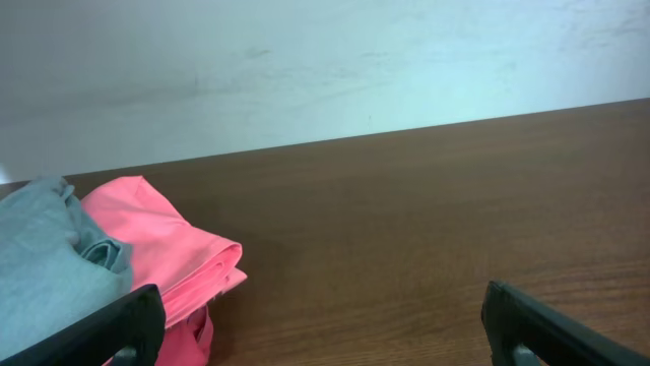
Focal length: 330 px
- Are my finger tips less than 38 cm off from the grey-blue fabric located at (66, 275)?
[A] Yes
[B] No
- [A] Yes
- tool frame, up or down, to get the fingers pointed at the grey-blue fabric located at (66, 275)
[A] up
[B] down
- [B] down
